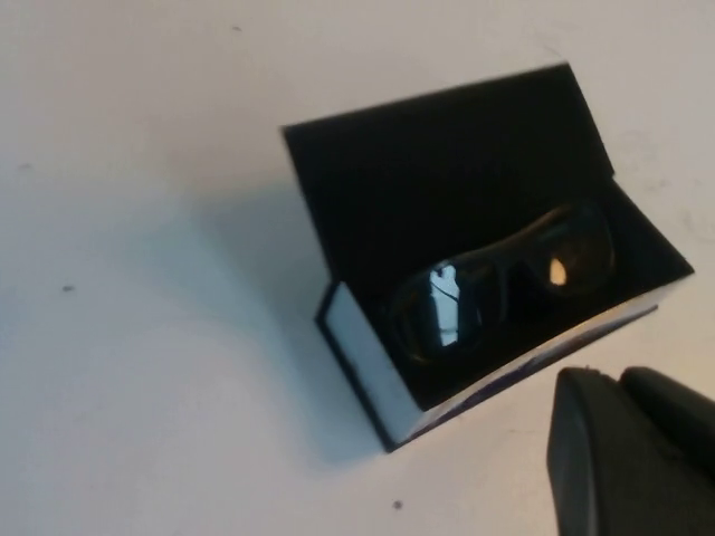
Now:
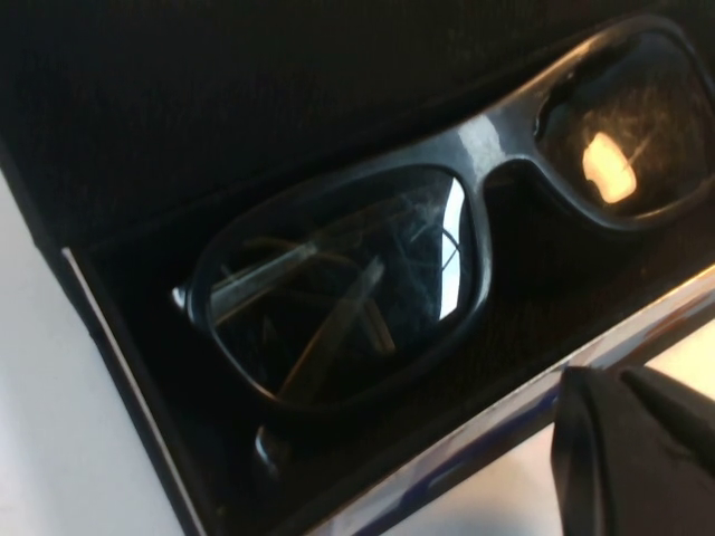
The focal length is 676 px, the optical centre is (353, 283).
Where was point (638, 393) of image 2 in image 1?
on the gripper
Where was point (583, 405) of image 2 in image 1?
on the gripper
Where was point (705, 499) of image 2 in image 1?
on the gripper
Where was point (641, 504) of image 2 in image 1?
on the gripper
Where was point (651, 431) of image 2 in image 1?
on the gripper
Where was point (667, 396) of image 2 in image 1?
on the gripper
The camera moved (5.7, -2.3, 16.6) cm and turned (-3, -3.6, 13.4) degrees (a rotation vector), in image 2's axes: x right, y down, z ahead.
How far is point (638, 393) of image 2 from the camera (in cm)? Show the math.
Same point in image 1: it moves with the camera, so can't triangulate
Depth ≈ 10.1 cm
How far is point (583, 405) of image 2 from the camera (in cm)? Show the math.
Same point in image 1: it moves with the camera, so can't triangulate
Depth ≈ 9.8 cm
